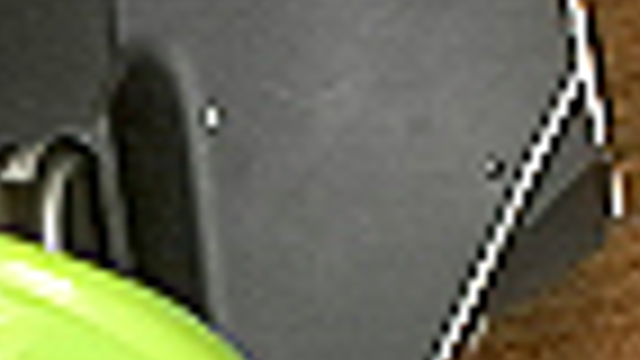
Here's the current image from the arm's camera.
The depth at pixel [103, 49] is 0.476 metres.
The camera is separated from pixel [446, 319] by 0.393 metres.
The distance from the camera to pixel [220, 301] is 0.414 metres.
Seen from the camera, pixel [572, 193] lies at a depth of 0.422 metres.
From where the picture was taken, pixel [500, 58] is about 0.417 metres away.
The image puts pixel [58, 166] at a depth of 0.377 metres.
